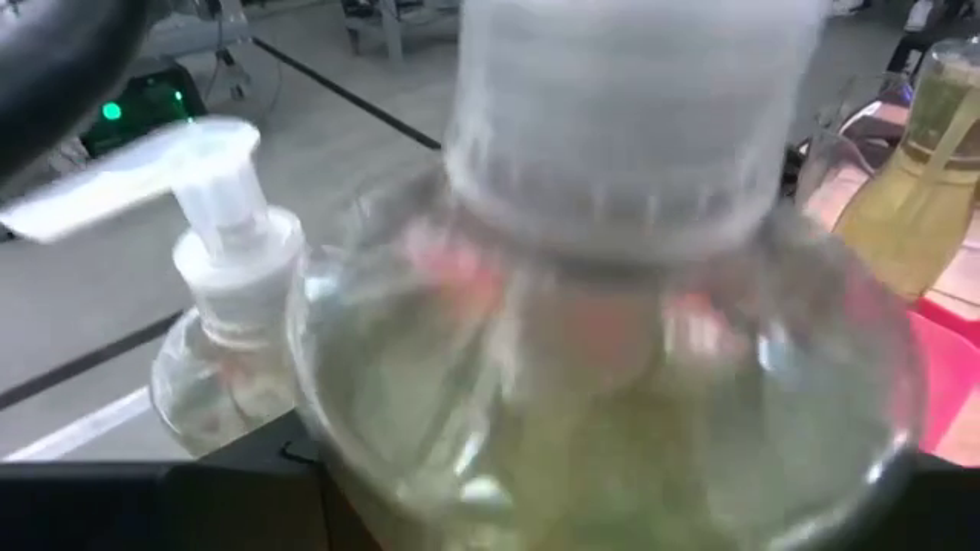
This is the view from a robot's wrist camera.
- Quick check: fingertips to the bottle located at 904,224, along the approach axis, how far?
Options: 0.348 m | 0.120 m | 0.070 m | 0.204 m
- 0.204 m
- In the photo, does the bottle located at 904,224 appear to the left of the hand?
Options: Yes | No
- No
